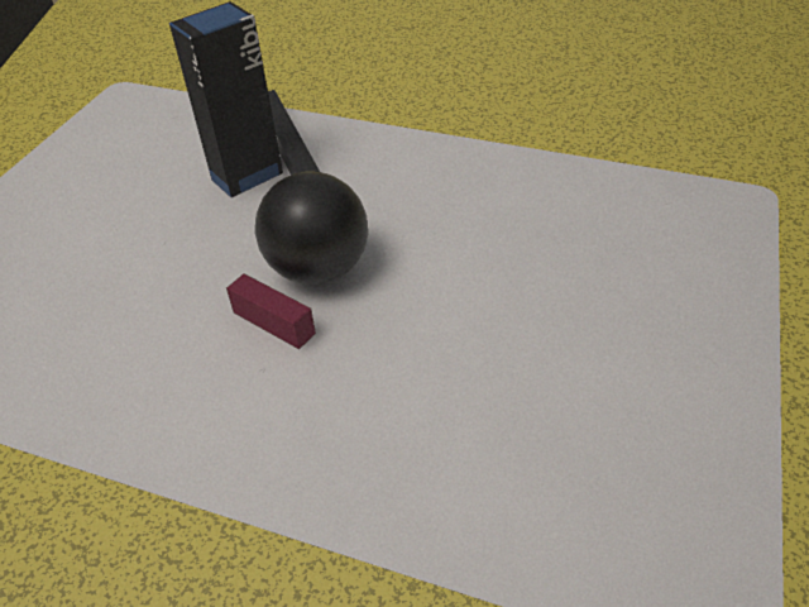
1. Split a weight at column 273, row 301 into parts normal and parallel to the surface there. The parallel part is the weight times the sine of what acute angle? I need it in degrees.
around 0 degrees
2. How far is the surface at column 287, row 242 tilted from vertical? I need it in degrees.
around 26 degrees
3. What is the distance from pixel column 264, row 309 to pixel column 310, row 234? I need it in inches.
around 1.9in
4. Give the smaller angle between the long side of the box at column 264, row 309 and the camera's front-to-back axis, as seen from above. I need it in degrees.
around 53 degrees
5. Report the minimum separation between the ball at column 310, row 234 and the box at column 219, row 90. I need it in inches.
around 2.6in
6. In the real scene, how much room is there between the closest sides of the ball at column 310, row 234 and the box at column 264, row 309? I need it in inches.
around 0.4in
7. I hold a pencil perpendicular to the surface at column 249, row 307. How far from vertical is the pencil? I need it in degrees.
around 89 degrees
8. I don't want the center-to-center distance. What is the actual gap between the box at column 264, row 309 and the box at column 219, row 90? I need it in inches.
around 4.0in
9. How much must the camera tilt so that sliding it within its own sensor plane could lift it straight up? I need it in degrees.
around 46 degrees
